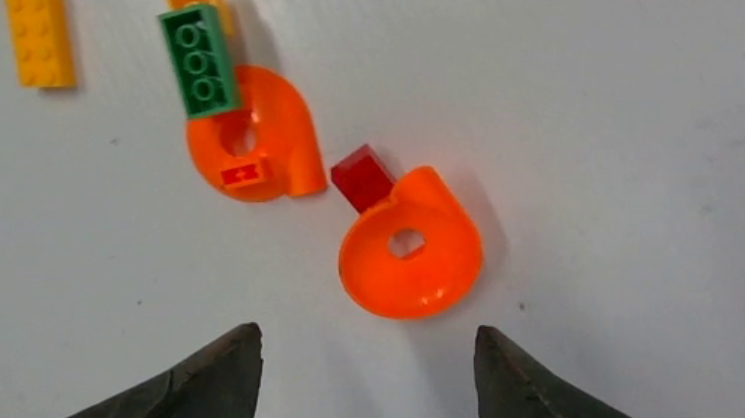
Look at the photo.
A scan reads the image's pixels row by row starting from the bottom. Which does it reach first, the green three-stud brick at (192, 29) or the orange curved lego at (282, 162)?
the orange curved lego
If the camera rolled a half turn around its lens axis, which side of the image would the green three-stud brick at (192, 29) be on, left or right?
right
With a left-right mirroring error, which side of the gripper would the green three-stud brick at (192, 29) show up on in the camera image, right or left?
right
